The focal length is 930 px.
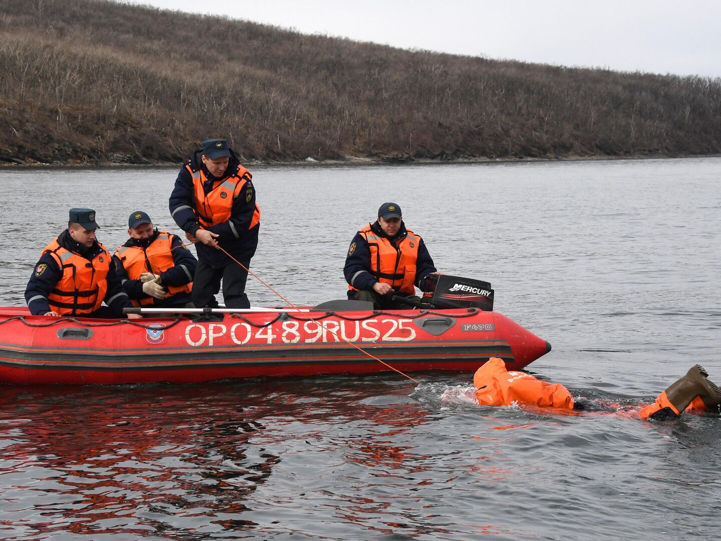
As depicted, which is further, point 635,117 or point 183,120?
point 635,117

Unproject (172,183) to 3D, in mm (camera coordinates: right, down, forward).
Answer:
(-7474, -3484, 36742)

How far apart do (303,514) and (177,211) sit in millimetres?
3392

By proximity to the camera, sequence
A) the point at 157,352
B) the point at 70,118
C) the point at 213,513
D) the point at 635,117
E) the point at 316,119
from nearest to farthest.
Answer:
the point at 213,513 < the point at 157,352 < the point at 70,118 < the point at 316,119 < the point at 635,117

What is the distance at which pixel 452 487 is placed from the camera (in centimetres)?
560

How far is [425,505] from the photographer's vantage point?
5.32 metres

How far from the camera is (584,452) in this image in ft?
20.2

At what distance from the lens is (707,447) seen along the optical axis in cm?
619

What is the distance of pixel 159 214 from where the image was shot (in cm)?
2445

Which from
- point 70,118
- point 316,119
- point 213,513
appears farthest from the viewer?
point 316,119

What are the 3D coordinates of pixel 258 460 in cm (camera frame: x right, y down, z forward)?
(-67, 123, 601)

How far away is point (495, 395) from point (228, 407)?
2.08m

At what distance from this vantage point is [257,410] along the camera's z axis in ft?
23.7

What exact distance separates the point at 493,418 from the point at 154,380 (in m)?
2.90

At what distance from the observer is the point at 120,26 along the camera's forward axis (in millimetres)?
69037

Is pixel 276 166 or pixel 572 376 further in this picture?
pixel 276 166

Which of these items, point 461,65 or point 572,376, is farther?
point 461,65

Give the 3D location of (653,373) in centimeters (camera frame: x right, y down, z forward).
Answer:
(266, 93, 855)

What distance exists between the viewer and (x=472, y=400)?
7.31 m

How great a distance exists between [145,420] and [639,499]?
11.6ft

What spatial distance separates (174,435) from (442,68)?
7164 centimetres

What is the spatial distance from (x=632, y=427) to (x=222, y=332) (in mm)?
3382

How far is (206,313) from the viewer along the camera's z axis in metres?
7.96
